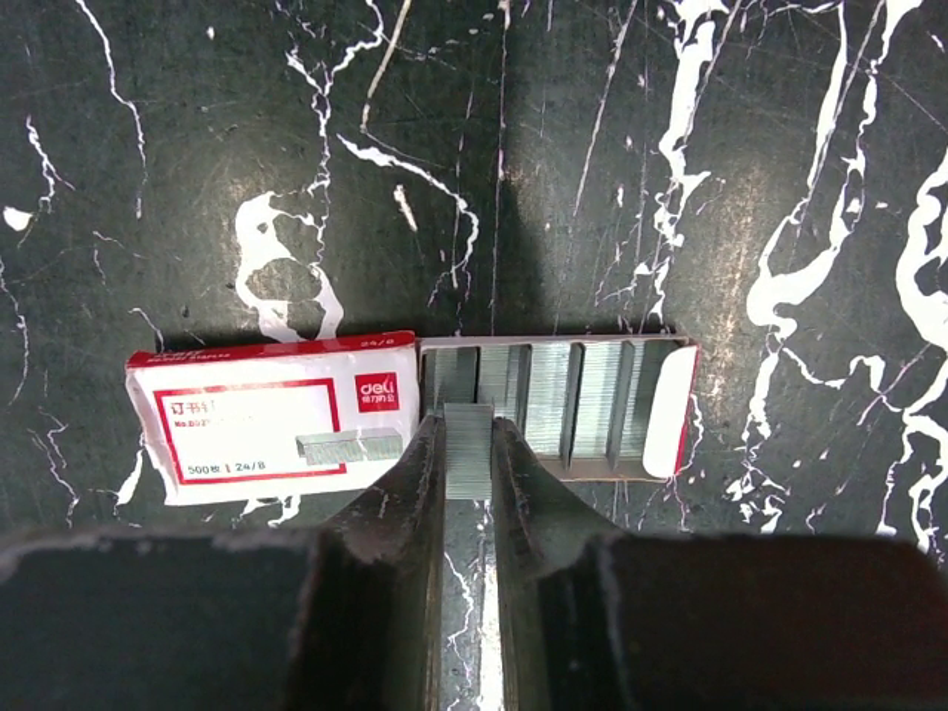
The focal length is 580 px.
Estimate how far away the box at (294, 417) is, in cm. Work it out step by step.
Physical size ≈ 6.8 cm
Edge pixels: (144, 430), (418, 408)
Size in the image = √((418 − 144)² + (430 − 408)²) = 275 px
Depth = focal length × physical size / size in the image = 580 × 6.8 / 275 = 14.3 cm
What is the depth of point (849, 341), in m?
0.158
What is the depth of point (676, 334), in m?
0.154
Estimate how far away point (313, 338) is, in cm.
14.9
